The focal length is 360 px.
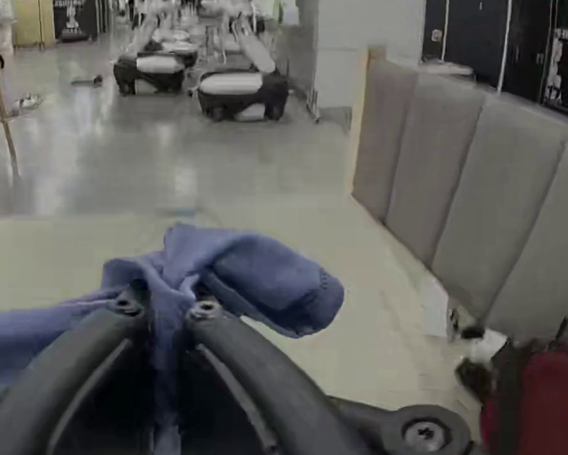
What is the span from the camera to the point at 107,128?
236.6cm

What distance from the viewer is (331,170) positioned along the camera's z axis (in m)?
2.175

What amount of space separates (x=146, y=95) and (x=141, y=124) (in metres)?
0.799

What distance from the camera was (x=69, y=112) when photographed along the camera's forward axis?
2567 mm

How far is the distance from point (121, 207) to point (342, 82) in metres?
2.024

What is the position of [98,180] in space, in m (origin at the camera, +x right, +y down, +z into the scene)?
(-1.014, -0.231, 1.793)

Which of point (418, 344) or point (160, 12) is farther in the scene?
point (160, 12)

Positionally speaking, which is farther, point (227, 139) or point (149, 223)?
point (227, 139)

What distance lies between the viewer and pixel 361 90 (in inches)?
31.65

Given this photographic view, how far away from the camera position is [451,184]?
0.610 metres

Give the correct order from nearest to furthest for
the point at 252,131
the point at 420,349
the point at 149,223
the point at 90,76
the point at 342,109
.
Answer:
the point at 420,349, the point at 149,223, the point at 252,131, the point at 342,109, the point at 90,76

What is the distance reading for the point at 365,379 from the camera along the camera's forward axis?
0.505 metres

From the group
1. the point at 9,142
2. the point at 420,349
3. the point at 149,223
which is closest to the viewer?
the point at 420,349

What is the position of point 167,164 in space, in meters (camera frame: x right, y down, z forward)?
(-0.686, -0.365, 2.036)

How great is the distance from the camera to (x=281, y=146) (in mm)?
2405

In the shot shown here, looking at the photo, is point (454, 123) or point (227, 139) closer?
point (454, 123)

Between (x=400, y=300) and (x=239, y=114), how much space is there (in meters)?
2.259

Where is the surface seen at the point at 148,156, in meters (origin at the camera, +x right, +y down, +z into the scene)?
(-0.833, -0.424, 2.088)

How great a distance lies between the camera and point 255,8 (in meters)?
2.340

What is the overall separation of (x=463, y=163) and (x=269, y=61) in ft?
7.649

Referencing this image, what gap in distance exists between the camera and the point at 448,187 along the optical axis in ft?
2.034

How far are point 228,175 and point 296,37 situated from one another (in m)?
1.783

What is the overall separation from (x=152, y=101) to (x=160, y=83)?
23.2 centimetres
